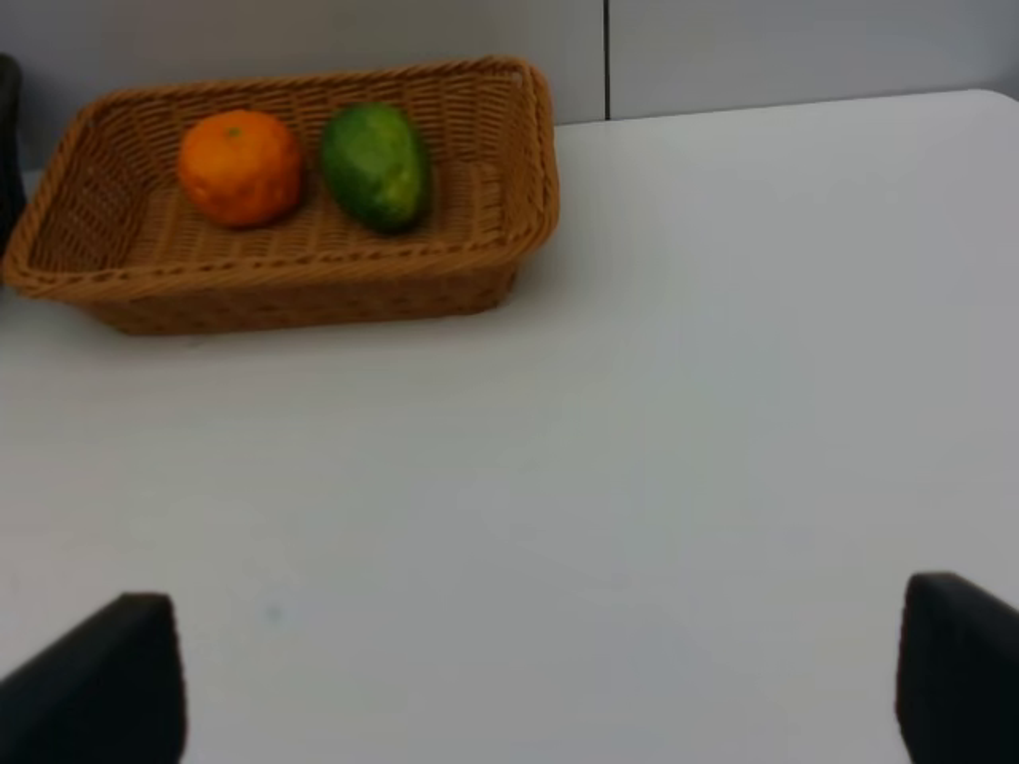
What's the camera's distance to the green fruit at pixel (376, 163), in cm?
The scene depth at the green fruit at pixel (376, 163) is 55.6 centimetres.
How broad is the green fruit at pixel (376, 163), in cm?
The true width of the green fruit at pixel (376, 163) is 6.3 centimetres.
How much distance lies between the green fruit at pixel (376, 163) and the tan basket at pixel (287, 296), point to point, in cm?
Taking depth into account, the green fruit at pixel (376, 163) and the tan basket at pixel (287, 296) are 10.6 centimetres apart.
